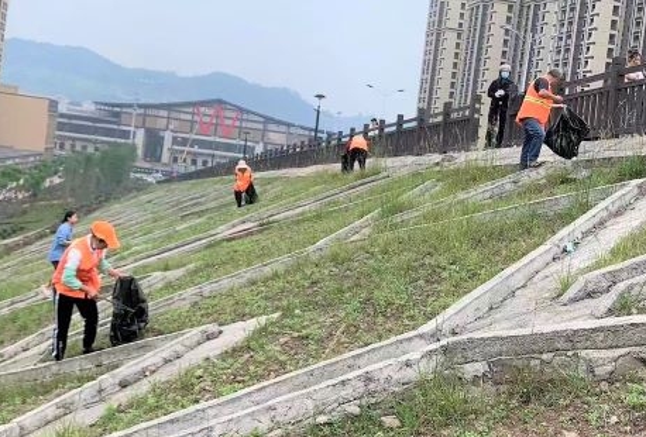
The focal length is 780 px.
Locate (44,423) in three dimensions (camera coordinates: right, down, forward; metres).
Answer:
(-2.15, 1.58, 6.26)

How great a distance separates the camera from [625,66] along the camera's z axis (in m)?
11.7

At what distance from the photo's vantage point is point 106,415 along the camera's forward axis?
5.90 m

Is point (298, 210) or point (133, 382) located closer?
point (133, 382)

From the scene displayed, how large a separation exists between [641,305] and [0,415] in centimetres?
521

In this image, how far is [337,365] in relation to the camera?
536cm

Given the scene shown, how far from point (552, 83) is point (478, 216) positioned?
9.95ft

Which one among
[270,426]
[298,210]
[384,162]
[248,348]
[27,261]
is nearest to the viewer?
[270,426]

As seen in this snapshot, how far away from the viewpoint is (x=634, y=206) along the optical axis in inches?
285

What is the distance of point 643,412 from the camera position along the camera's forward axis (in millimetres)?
4027

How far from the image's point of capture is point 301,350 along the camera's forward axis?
20.3ft

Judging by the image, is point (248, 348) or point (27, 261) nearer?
point (248, 348)

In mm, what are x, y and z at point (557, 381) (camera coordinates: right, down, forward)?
(1347, 931, 4496)

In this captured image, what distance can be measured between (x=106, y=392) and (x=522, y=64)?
75.3 metres

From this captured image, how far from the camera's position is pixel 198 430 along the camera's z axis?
4.91 meters

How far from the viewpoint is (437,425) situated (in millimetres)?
4505

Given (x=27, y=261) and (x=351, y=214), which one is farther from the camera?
(x=27, y=261)

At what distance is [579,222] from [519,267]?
103 centimetres

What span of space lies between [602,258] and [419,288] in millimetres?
1598

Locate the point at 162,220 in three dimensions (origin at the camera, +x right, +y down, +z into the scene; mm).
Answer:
(-5534, 53, 27556)

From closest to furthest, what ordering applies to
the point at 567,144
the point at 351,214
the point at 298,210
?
the point at 567,144
the point at 351,214
the point at 298,210

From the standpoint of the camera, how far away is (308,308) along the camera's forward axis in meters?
7.17

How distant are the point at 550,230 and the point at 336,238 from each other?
3464 mm
